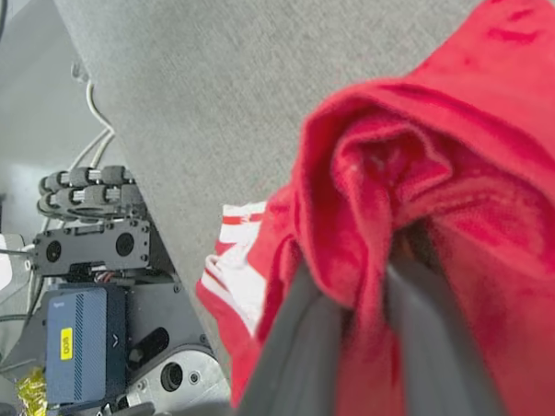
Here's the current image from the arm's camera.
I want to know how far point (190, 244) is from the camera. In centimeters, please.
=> Approximately 21.6 centimeters.
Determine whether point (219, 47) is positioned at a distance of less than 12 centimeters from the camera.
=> no
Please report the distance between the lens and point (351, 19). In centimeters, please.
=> About 17.0 centimeters from the camera.
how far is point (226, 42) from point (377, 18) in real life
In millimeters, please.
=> Somewhere around 75 millimeters.
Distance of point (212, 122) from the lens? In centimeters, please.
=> I'd estimate 21.1 centimeters.
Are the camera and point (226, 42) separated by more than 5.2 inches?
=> yes
